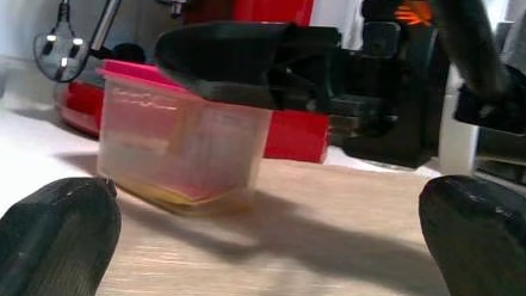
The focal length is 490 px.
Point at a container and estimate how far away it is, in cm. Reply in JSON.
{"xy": [183, 150], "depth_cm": 24.8}
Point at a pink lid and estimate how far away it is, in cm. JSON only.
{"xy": [137, 73], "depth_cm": 26.3}
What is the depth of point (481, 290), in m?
0.079
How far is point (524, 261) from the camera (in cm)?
6.9
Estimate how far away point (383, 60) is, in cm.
15.8
